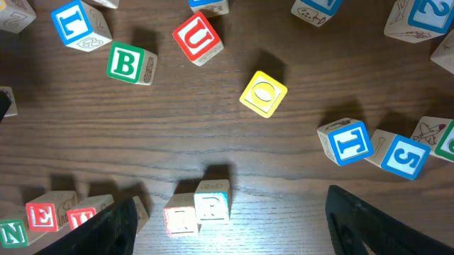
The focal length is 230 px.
Q: Taking horizontal pixel position as a number rising toward the right, does the green block near (126,54) score lower than the yellow-faced cube near (264,94)?
A: yes
Q: To decrease the gap between the green block near (126,54) and the yellow-faced cube near (264,94) by moving only the green block near (126,54), do I sweep it right or left in the image?
A: right
